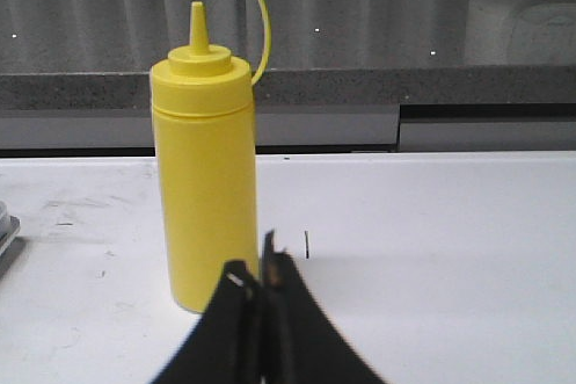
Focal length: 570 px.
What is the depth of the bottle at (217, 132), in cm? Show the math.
Actual size ≈ 6.3 cm
Endpoints: (153, 129), (255, 135)
Apparent size = √((255 − 153)² + (135 − 129)²) = 102 px
Distance from the camera = focal length × actual size / apparent size = 570 × 6.3 / 102 = 35.2 cm
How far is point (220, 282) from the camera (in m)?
0.10
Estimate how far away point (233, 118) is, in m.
0.33
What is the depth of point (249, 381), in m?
0.08
